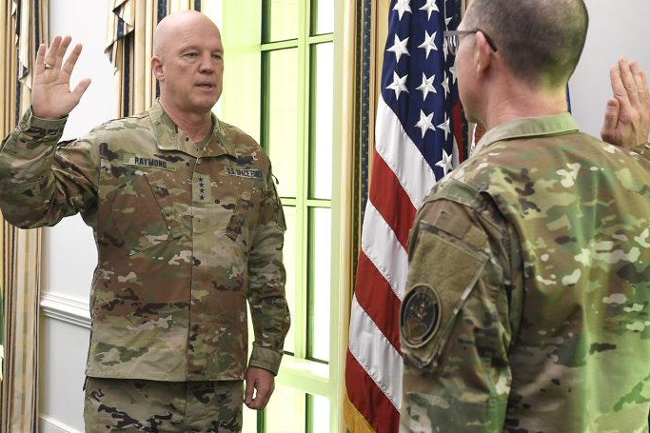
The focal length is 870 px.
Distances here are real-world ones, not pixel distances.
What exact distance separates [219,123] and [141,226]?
371 millimetres

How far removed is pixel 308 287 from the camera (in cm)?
346

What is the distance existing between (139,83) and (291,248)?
93 centimetres

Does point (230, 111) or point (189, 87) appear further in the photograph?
point (230, 111)

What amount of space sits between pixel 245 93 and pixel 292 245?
0.66 m

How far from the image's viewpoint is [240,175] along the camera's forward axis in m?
2.25

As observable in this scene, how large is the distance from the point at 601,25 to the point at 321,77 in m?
1.33

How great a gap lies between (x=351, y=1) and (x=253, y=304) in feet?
3.40

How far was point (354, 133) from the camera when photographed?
2.77 metres

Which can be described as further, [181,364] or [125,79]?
[125,79]

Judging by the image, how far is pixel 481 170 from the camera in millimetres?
1207

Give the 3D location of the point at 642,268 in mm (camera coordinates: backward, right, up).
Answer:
(-1239, 443, -73)

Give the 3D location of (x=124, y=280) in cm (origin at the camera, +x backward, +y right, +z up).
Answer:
(-210, -49, -15)

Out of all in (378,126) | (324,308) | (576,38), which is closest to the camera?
(576,38)

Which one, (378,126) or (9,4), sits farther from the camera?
(9,4)

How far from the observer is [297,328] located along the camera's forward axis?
3510 mm

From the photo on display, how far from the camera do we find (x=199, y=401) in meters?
2.12

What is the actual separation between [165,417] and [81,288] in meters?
2.23

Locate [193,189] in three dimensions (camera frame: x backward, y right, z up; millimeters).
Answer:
(-2163, -327, 66)

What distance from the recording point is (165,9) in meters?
3.49

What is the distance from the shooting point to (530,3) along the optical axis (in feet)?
4.05

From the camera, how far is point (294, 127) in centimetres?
350

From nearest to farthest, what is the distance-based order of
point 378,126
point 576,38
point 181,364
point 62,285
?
point 576,38
point 181,364
point 378,126
point 62,285
